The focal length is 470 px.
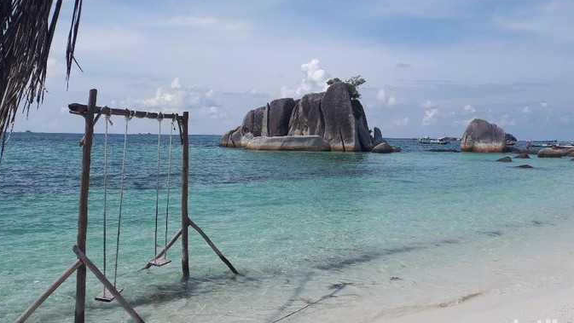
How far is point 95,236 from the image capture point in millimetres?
9690

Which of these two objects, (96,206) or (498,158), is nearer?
(96,206)

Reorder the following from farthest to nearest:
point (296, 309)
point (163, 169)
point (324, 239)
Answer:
point (163, 169)
point (324, 239)
point (296, 309)

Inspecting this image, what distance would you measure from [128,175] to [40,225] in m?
12.1

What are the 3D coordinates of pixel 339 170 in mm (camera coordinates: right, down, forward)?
(3070, 493, 27532)

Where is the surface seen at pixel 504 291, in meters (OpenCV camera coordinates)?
(3.02, 1.80, 6.62)

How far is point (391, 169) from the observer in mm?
29369

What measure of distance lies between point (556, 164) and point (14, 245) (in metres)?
37.5

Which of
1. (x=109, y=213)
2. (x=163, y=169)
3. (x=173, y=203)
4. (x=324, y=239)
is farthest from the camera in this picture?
(x=163, y=169)

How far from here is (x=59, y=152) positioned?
135 ft

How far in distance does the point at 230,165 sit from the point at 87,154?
80.1ft

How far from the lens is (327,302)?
20.5 feet

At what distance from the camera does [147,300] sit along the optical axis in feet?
20.7

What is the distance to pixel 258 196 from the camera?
1650 cm

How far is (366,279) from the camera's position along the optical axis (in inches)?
287

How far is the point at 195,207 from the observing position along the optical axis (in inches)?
541

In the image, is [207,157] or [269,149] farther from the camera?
[269,149]

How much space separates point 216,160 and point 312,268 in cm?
2666

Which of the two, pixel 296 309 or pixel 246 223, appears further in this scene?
pixel 246 223

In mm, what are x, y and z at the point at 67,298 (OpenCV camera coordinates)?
(-2886, 1807, 6258)

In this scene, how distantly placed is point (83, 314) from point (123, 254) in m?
3.77

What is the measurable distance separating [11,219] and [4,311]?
6.06 metres

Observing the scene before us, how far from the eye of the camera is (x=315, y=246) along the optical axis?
950 centimetres
